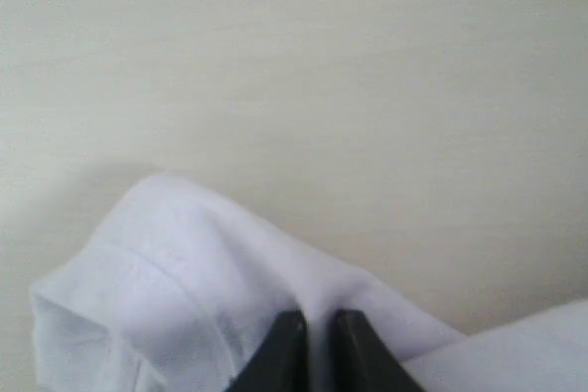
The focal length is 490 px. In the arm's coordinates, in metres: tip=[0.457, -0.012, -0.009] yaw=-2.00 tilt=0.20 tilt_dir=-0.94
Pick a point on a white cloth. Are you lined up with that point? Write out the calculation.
White cloth: pixel (153, 317)
Going straight down, the gripper lands at: (322, 346)
Gap right in the image ≈ -0.040 m
Gap up in the image ≈ 0.007 m
Image right, in the arm's axes = (cos(yaw), sin(yaw)) = (cos(-2.00), sin(-2.00)) = (-0.416, -0.909)
Image up, in the arm's axes = (-sin(yaw), cos(yaw)) = (0.909, -0.416)
Move = gap right × image right + gap up × image up = -0.040 × (-0.416, -0.909) + 0.007 × (0.909, -0.416) = (0.023, 0.033) m
Target = tip + move = (0.457, -0.012) + (0.023, 0.033) = (0.480, 0.021) m
Distance to move = √(0.023² + 0.033²) = 0.040 m
Lined up (within 0.02 m)? 0.040 ≥ 0.02, so no
